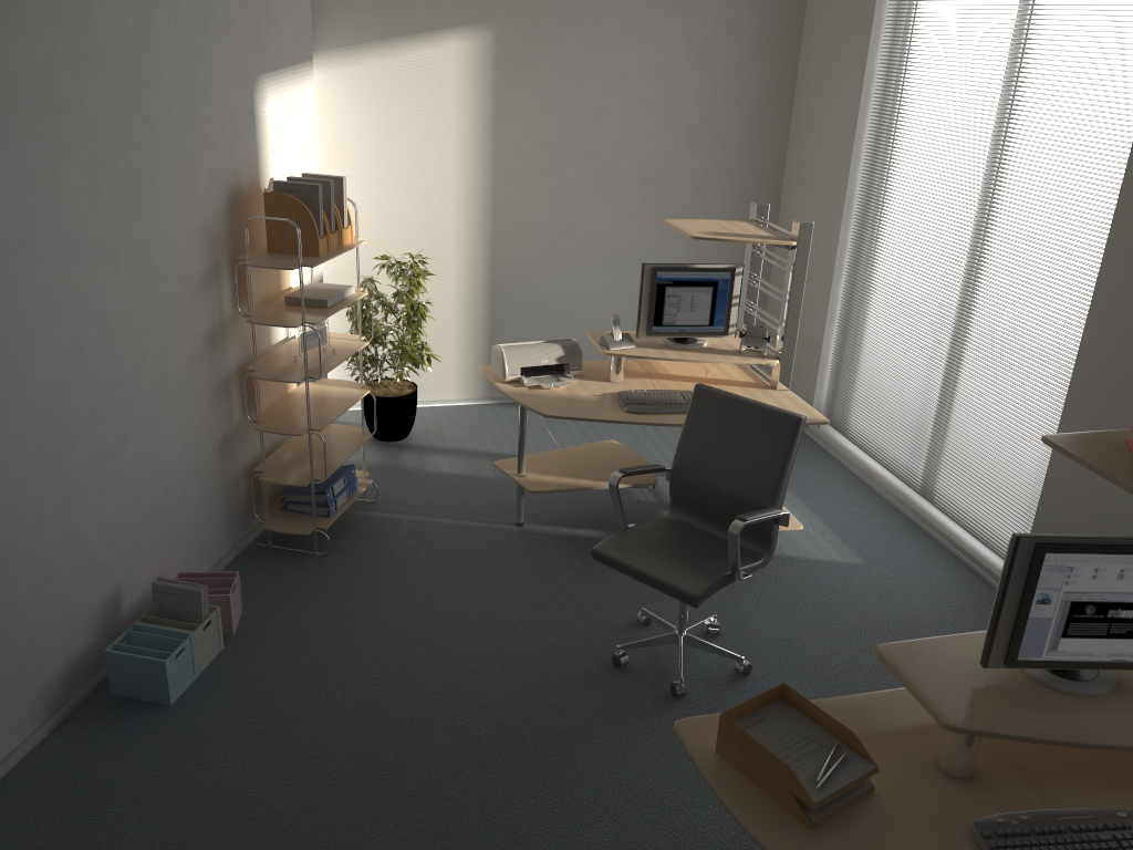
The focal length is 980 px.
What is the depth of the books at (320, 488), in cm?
481.0
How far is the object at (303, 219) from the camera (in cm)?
427.4
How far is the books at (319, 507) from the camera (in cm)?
482.9
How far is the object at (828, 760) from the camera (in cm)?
229.6
